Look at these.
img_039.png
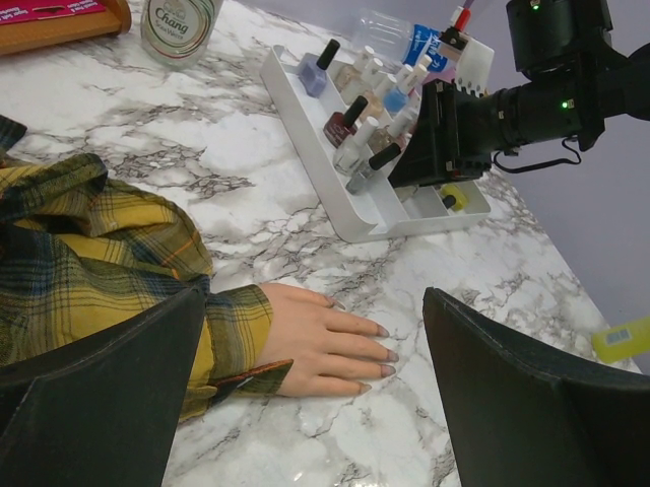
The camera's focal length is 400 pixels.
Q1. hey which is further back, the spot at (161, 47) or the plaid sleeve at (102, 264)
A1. The spot at (161, 47) is the farther one.

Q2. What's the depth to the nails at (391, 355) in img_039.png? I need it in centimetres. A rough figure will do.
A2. Around 36 centimetres.

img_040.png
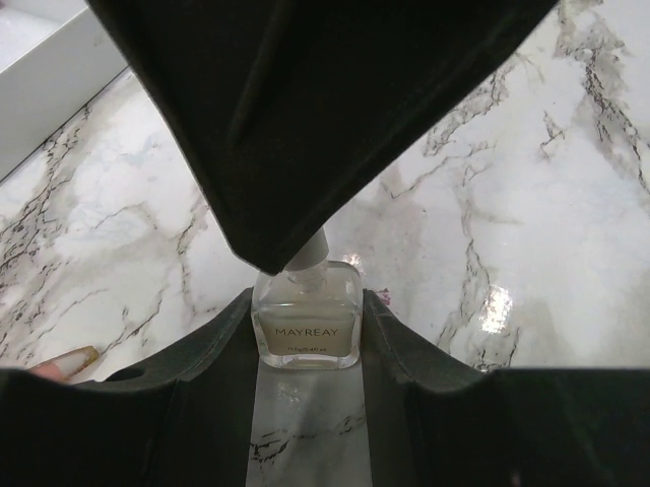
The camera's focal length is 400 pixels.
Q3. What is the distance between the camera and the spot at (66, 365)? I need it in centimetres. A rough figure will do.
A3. Estimated at 14 centimetres.

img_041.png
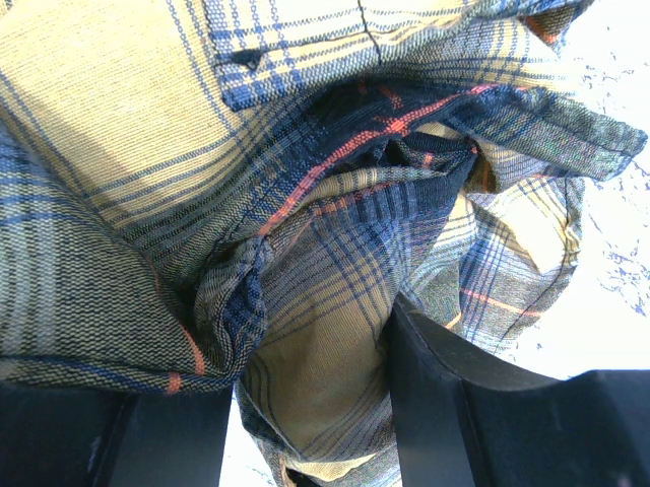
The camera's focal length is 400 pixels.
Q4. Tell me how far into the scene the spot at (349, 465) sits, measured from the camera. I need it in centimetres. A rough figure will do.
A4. About 14 centimetres from the camera.

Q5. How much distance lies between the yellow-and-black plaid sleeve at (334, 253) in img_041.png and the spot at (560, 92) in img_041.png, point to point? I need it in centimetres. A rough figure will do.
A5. Roughly 7 centimetres.

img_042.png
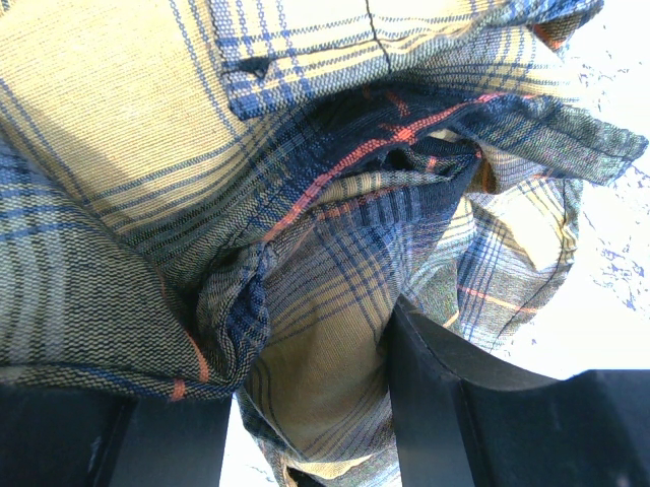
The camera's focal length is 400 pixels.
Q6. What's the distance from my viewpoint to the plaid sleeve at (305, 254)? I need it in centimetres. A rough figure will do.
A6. It's roughly 10 centimetres from the lens.

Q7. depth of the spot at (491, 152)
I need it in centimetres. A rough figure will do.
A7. That's 11 centimetres.

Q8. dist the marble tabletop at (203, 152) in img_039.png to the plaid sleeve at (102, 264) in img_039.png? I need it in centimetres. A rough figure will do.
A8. 18 centimetres

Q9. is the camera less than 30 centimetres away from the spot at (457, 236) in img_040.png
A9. yes

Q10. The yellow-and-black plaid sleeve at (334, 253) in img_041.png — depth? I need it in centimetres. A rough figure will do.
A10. 10 centimetres.

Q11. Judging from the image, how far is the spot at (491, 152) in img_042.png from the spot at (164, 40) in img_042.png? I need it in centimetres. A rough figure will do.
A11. approx 8 centimetres

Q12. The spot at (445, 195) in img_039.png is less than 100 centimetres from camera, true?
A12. yes

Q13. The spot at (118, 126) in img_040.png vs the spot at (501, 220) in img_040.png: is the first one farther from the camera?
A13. yes

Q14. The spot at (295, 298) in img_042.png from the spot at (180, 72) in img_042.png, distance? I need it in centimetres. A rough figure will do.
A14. roughly 6 centimetres

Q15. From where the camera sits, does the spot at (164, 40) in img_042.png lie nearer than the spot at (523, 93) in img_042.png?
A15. yes

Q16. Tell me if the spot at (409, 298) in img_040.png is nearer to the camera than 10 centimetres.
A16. no

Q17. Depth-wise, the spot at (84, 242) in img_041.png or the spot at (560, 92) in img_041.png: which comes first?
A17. The spot at (84, 242) in img_041.png, it seems.

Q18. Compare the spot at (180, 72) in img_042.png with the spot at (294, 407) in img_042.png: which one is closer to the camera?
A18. The spot at (180, 72) in img_042.png is nearer.

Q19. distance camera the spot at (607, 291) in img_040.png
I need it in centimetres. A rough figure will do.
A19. That's 16 centimetres.

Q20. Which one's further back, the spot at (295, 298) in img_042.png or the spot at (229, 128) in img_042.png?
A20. It's the spot at (295, 298) in img_042.png.

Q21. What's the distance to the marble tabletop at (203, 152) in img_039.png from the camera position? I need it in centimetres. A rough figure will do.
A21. It's roughly 38 centimetres from the lens.

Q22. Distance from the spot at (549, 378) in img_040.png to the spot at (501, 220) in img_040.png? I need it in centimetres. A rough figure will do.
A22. Roughly 16 centimetres in a straight line.

